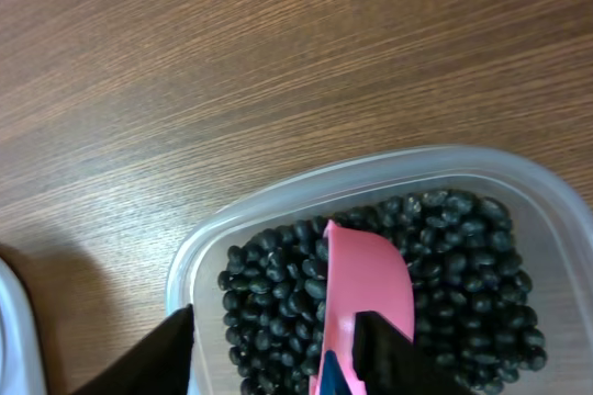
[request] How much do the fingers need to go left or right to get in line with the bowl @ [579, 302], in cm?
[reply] right 14.3
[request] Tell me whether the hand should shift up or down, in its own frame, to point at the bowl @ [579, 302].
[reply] down
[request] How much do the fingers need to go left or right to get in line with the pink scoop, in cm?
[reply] right 3.4
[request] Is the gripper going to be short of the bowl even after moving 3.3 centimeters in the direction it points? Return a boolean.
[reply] true
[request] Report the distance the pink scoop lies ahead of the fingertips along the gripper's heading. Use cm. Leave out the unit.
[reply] 3.7
